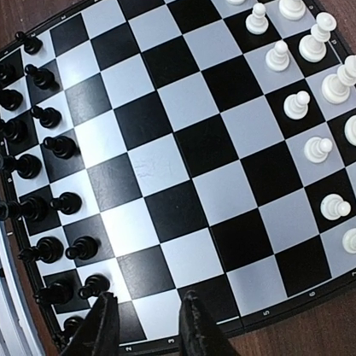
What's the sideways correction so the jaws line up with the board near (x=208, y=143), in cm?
3.8 cm to the right
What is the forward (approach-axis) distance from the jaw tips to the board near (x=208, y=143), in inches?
4.0 in
